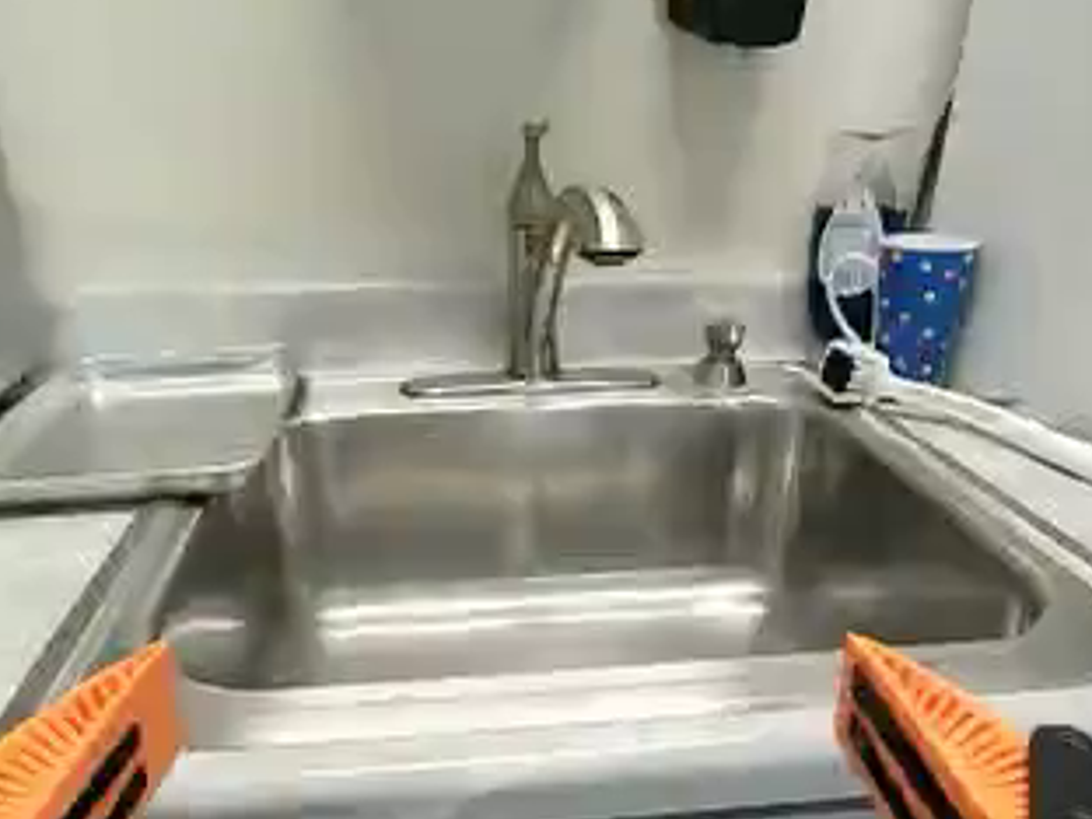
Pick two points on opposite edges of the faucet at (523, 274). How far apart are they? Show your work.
Physical span ≈ 20.2 cm
Endpoints: (519, 163), (528, 383)
Span in the image = sqrt((528 - 519)^2 + (383 - 163)^2) = 220 px
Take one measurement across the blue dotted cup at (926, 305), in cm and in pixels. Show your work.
Physical span ≈ 7.8 cm
Endpoints: (880, 296), (965, 313)
Span in the image = sqrt((965 - 880)^2 + (313 - 296)^2) = 87 px
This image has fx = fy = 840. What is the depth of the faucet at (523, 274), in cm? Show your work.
Depth = focal length * physical span / span in the image = 840 * 20.2 / 220 = 77.1 cm
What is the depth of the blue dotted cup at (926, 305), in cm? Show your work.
Depth = focal length * physical span / span in the image = 840 * 7.8 / 87 = 75.3 cm
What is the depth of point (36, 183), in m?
0.804
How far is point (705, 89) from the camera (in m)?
0.843
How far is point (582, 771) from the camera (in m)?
0.376
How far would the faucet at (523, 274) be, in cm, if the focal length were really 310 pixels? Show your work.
Depth = focal length * physical span / span in the image = 310 * 20.2 / 220 = 28.5 cm
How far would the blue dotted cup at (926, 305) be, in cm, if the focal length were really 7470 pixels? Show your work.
Depth = focal length * physical span / span in the image = 7470 * 7.8 / 87 = 669.7 cm
